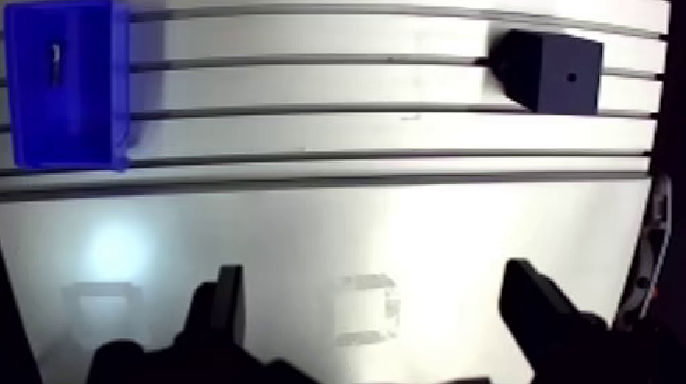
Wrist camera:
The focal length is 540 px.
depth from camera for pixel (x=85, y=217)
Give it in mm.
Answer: roughly 519mm
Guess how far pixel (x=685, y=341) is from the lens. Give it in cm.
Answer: roughly 222.6cm
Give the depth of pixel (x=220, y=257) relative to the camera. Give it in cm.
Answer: roughly 56.3cm
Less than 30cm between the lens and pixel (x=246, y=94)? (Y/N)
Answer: N
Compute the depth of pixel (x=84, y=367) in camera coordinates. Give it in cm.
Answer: roughly 59.1cm
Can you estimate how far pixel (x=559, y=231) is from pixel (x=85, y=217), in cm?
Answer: roughly 54.8cm
